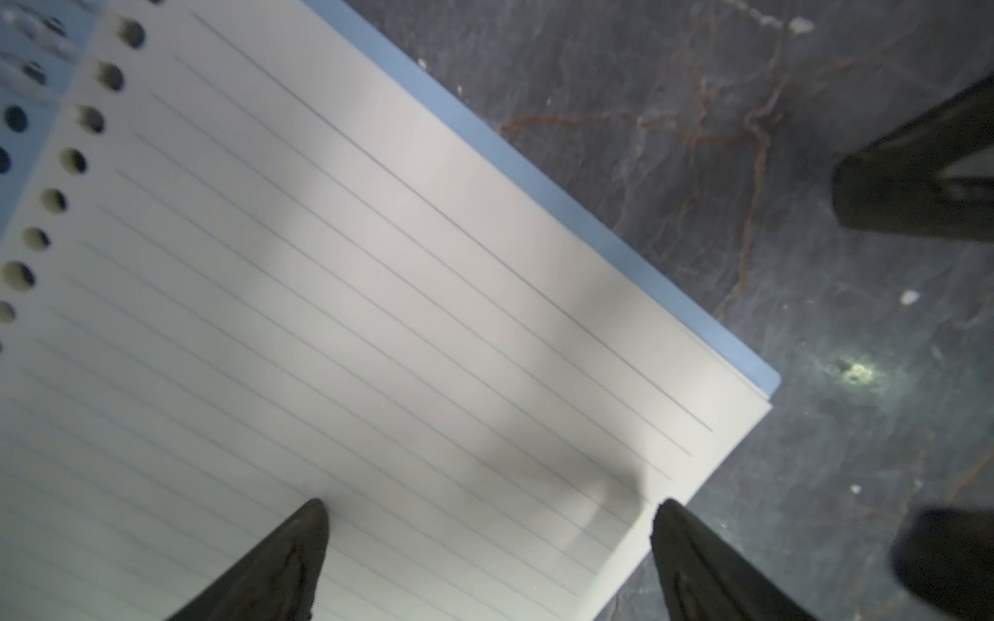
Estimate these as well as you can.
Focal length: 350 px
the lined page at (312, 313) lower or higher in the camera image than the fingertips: Higher.
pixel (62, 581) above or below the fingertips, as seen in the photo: Below.
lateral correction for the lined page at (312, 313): Left.
